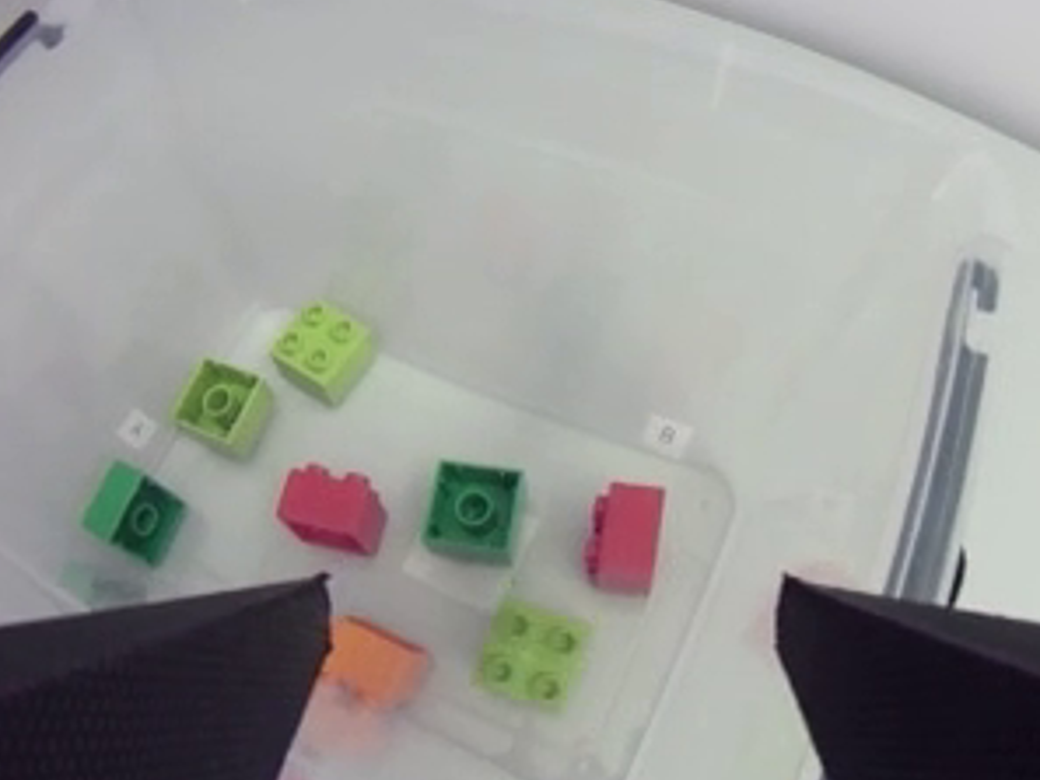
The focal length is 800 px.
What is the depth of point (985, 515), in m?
0.294
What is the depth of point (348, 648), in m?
0.246
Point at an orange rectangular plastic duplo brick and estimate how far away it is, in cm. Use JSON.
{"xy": [372, 662], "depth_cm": 24.3}
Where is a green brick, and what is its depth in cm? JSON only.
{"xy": [327, 348], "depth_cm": 31.3}
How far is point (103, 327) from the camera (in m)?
0.266
